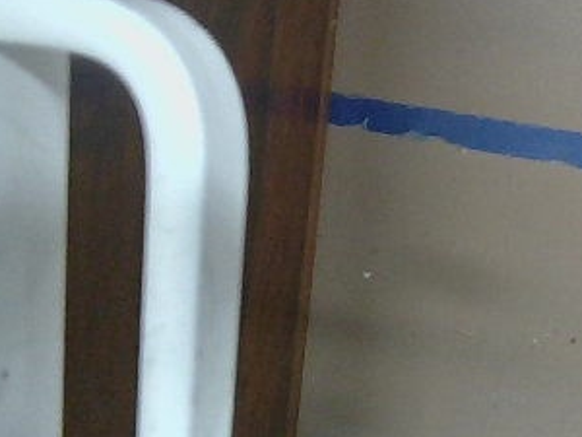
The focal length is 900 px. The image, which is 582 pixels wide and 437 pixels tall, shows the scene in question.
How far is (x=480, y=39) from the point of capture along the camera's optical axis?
24.6cm

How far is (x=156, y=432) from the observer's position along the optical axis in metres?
0.107

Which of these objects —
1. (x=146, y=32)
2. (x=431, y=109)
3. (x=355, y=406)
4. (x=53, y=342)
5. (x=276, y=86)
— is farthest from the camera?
(x=355, y=406)

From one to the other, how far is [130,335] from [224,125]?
71 millimetres

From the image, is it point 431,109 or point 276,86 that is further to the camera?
point 431,109

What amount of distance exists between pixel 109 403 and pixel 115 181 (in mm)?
40

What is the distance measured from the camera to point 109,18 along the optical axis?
0.105 meters

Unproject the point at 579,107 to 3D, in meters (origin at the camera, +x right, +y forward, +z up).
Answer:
(0.078, 0.238, 0.030)

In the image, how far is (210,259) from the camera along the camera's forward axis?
0.340 ft

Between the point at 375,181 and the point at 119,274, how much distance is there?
12.3 cm

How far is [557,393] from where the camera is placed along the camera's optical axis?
255 mm

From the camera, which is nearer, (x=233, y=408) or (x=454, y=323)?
(x=233, y=408)

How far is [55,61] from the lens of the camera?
0.425ft

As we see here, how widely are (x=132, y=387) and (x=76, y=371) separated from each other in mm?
16

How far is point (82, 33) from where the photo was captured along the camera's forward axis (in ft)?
0.350

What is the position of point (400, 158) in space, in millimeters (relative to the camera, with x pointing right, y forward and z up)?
(32, 262, 18)

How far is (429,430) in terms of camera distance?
0.273 meters

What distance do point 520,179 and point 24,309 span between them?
0.156 m

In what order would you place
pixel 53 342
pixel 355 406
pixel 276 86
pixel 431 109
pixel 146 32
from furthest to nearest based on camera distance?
1. pixel 355 406
2. pixel 431 109
3. pixel 276 86
4. pixel 53 342
5. pixel 146 32

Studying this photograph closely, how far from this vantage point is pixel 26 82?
0.125 m

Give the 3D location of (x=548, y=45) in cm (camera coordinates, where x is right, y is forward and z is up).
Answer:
(7.0, 23.9, 4.7)

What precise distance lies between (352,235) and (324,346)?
3.7 centimetres
